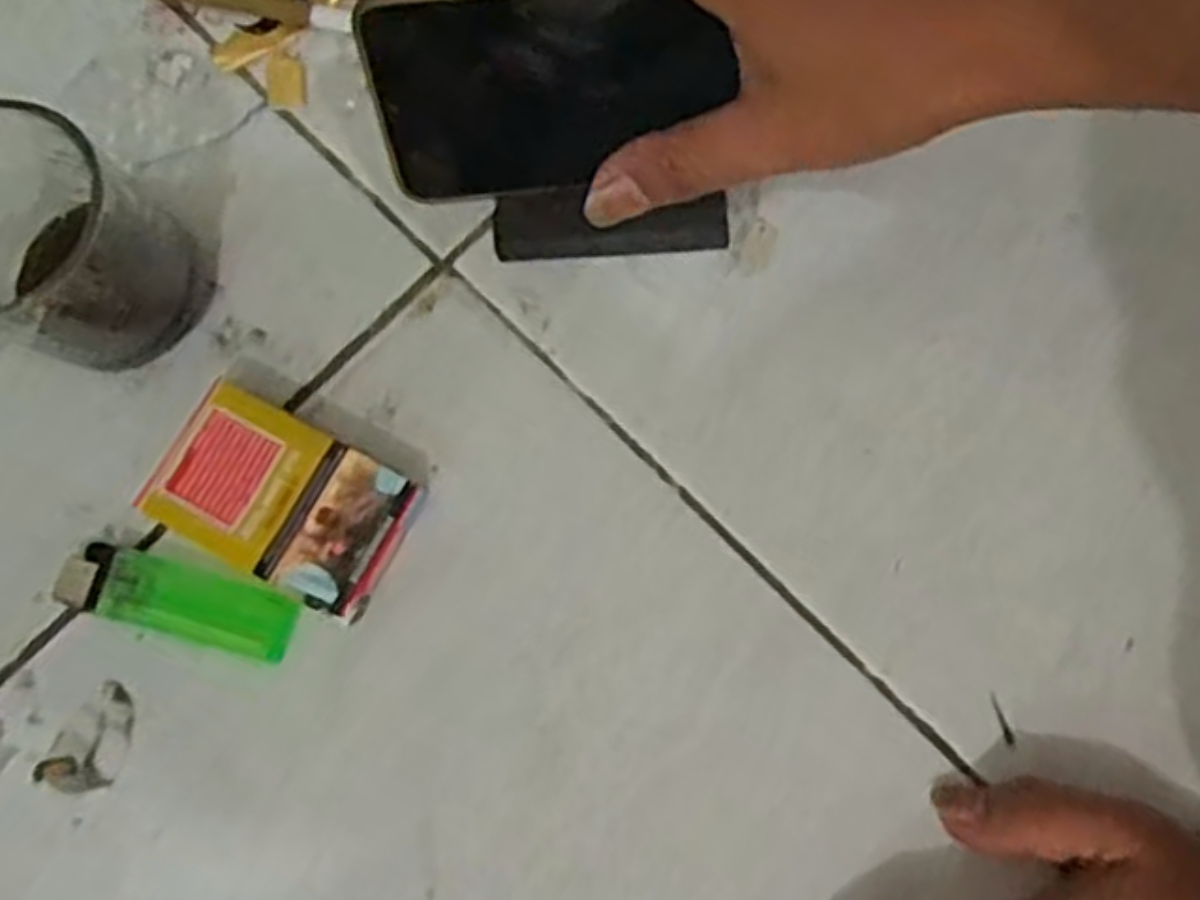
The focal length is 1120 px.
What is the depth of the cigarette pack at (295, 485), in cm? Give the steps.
Endpoints: (172, 444), (392, 560)
True size ≈ 8.6 cm
Apparent size = √((392 − 172)² + (560 − 444)²) = 249 px
Depth = focal length × true size ÷ apparent size = 1120 × 8.6 ÷ 249 = 38.7 cm
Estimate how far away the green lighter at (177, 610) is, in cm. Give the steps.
Endpoints: (62, 566), (294, 633)
True size ≈ 8.3 cm
Apparent size = √((294 − 62)² + (633 − 566)²) = 241 px
Depth = focal length × true size ÷ apparent size = 1120 × 8.3 ÷ 241 = 38.6 cm
